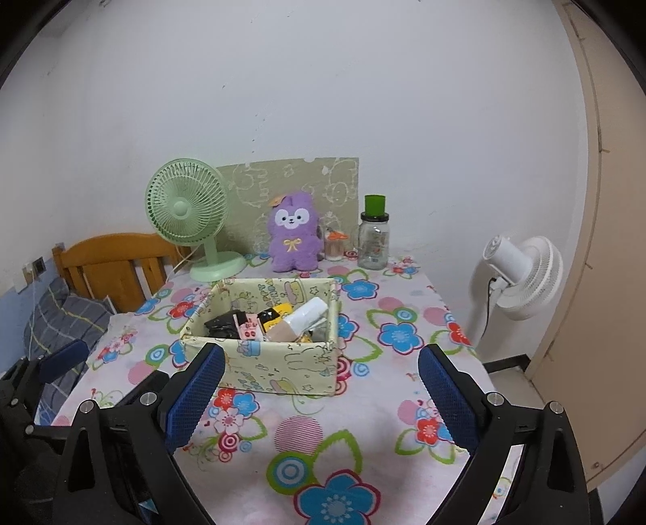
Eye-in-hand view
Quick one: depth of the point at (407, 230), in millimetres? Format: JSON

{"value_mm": 731}

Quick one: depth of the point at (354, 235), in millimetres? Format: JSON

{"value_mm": 743}

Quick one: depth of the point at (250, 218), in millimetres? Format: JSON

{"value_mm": 724}

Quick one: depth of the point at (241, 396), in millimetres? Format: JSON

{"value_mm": 302}

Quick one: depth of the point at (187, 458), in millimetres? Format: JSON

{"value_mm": 205}

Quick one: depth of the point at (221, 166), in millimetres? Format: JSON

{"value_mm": 649}

